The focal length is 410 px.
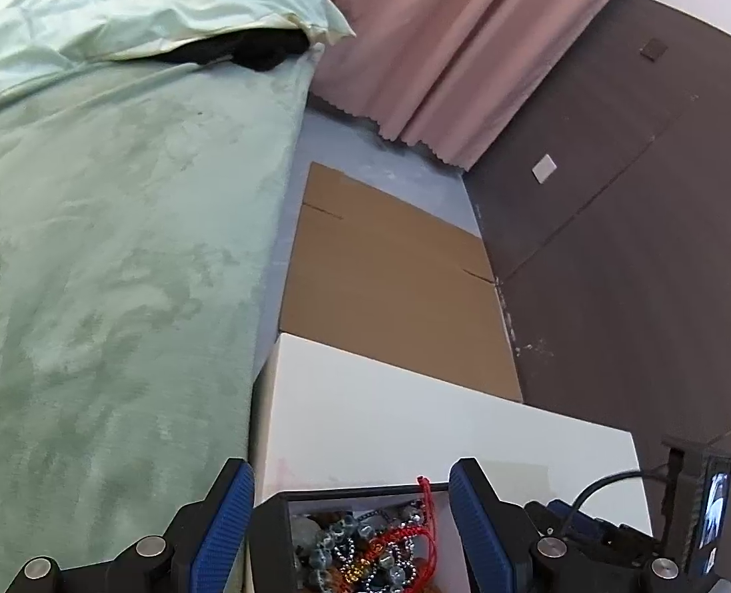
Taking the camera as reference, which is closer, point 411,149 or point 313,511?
point 313,511

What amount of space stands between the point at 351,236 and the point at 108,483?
38.95 inches

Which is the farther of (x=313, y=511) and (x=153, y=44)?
(x=153, y=44)

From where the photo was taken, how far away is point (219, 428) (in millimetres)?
211

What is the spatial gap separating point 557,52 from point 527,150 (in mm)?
439

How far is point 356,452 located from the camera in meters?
0.237

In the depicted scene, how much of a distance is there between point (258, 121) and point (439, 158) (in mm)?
1446

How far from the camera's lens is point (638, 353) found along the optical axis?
30.20 inches

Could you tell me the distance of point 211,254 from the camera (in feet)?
0.927

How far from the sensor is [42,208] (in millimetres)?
228

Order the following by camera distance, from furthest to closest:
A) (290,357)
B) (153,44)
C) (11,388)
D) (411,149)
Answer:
(411,149)
(153,44)
(290,357)
(11,388)

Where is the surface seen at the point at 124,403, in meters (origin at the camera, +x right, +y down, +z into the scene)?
(-0.129, 0.053, 0.187)

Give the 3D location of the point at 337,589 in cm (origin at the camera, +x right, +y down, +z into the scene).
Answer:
(-1.2, 13.6, 15.6)

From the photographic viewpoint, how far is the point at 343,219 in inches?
45.11

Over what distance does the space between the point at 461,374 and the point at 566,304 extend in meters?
0.355

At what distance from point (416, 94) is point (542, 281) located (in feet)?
2.643

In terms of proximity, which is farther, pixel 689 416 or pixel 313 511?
pixel 689 416

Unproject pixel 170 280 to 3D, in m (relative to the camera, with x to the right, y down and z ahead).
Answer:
(-0.127, -0.014, 0.249)

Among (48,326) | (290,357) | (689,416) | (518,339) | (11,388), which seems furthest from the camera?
(518,339)

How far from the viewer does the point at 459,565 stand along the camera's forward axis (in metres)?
0.177

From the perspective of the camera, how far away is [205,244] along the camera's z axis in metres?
0.286

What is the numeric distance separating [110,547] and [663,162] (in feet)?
4.021

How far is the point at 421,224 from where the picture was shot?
132.6 cm
